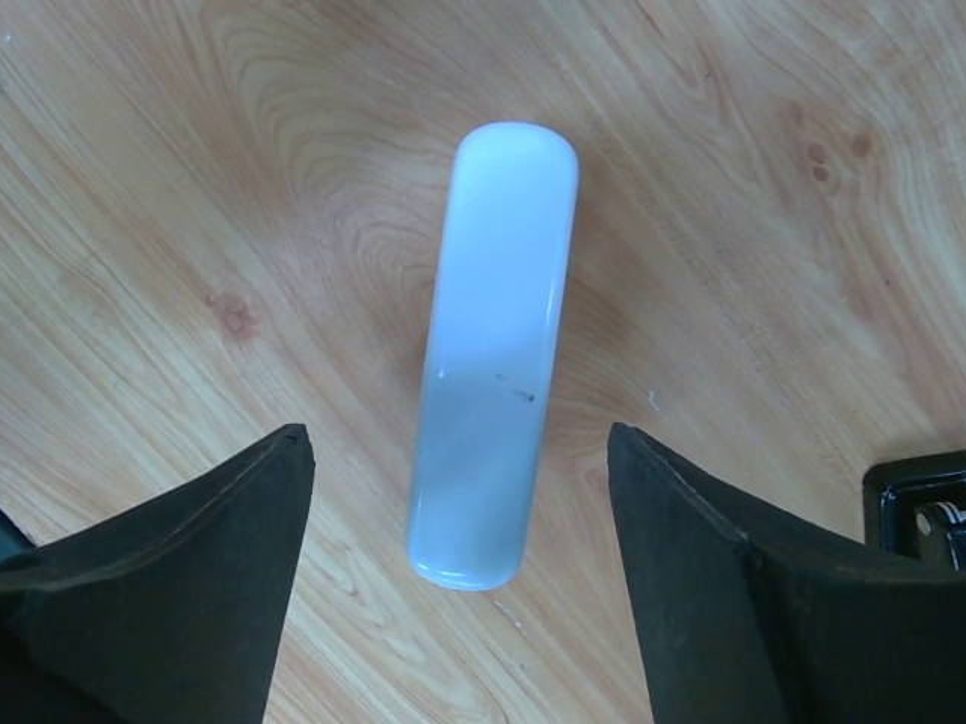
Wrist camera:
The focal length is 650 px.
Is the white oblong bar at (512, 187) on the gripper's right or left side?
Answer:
Right.
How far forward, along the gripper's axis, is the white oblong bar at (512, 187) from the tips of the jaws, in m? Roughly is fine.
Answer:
About 0.03 m.
